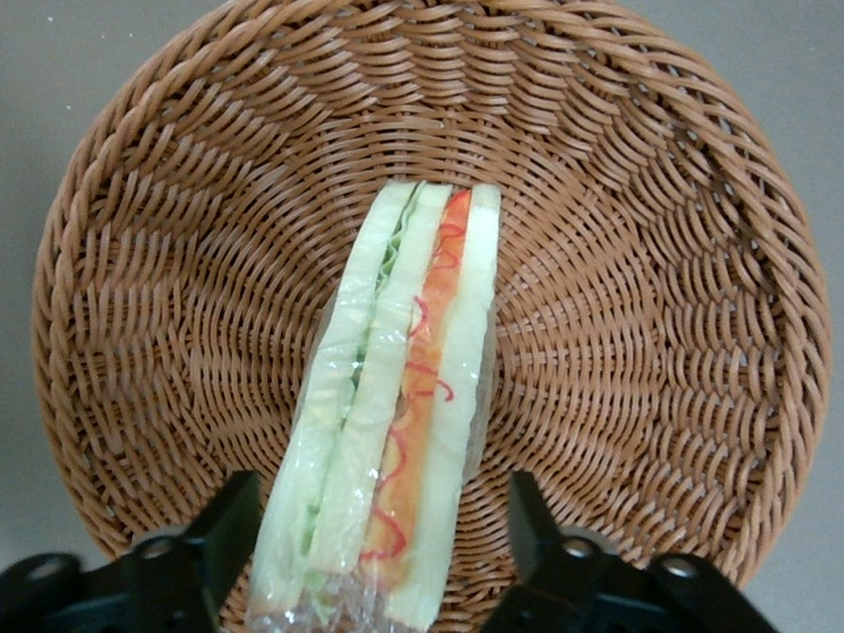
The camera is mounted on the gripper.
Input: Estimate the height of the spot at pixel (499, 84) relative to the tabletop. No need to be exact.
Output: 1 in
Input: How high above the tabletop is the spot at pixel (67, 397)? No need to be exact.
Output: 2 in
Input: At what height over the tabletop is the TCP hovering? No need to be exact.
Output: 3 in
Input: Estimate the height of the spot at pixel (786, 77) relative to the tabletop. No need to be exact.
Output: 0 in
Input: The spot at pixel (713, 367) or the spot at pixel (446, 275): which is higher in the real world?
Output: the spot at pixel (446, 275)
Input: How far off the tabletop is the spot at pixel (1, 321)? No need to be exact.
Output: 0 in
